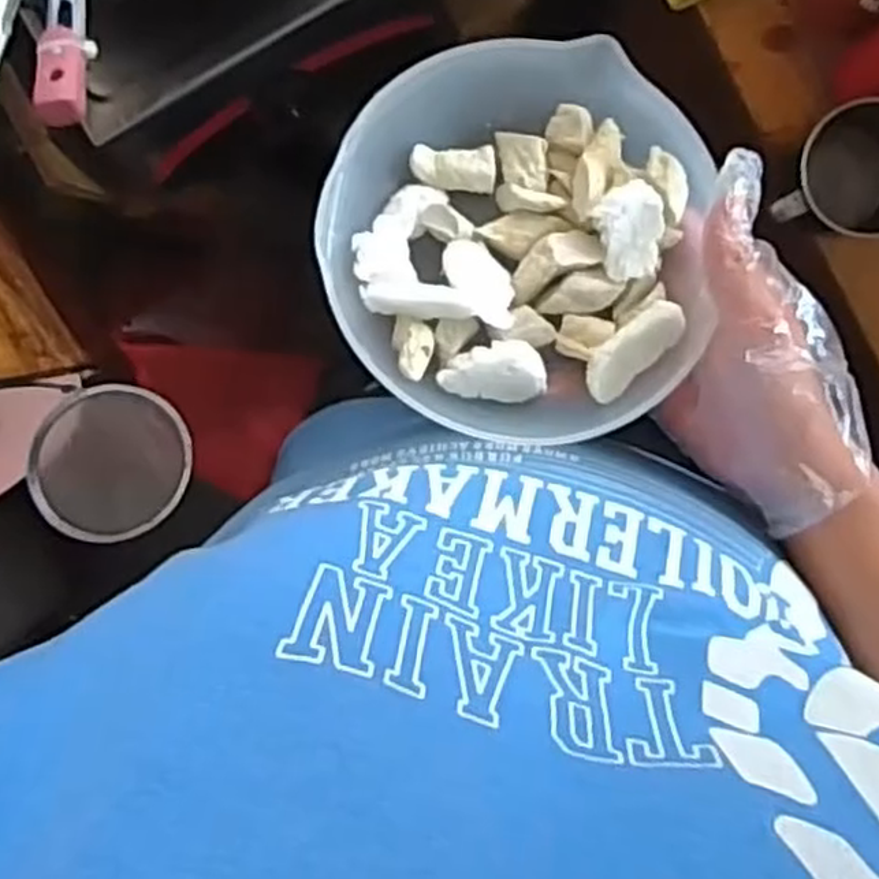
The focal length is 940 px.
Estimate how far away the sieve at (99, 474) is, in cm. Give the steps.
Opposite edges: (27, 463), (193, 463)
Actual size ≈ 12.7 cm
Size in the image = 193 − 27 = 166 px
Distance from the camera = focal length × actual size ÷ size in the image = 940 × 12.7 ÷ 166 = 71.9 cm
